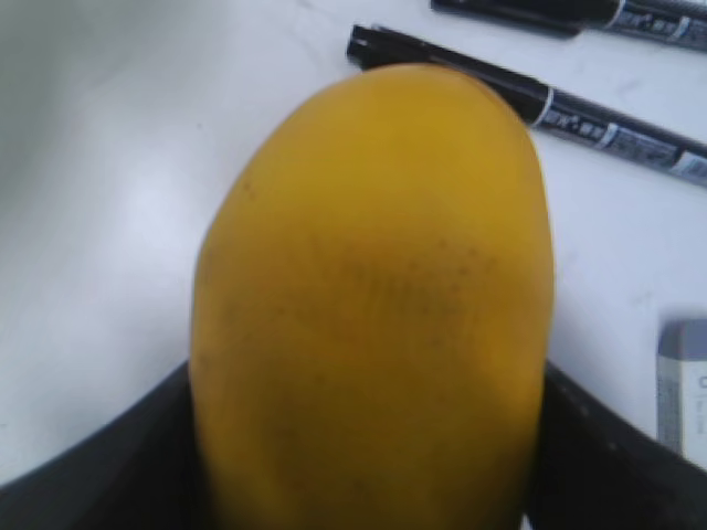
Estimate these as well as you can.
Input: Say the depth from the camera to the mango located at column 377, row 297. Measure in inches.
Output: about 3.0 inches
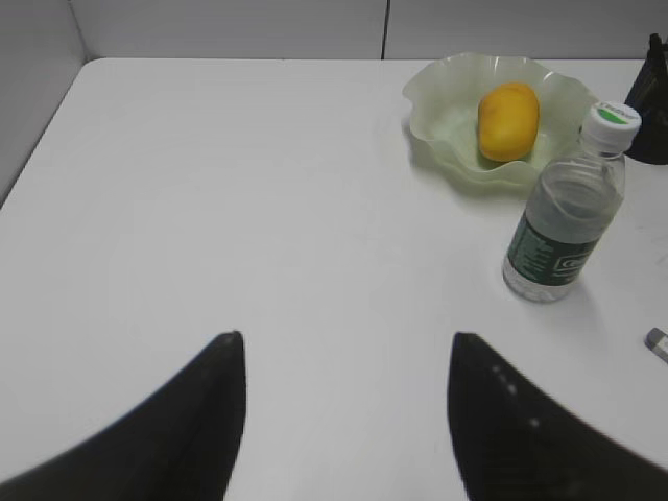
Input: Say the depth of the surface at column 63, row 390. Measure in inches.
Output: about 14.3 inches
